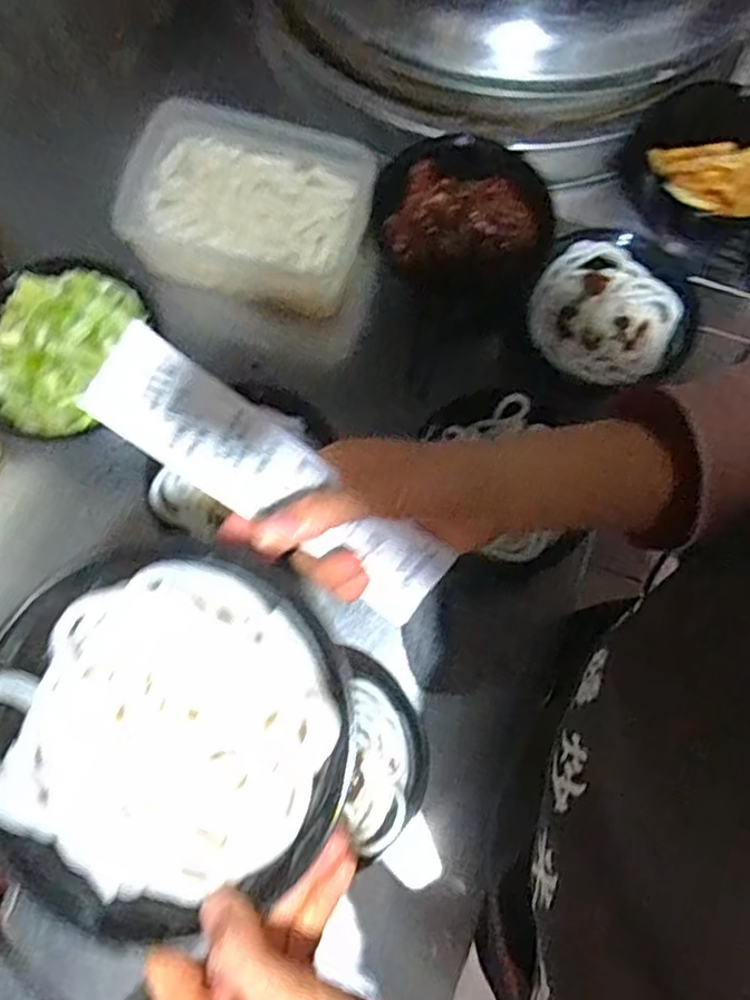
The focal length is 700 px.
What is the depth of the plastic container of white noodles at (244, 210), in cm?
67.6
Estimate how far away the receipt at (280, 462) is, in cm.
37.6
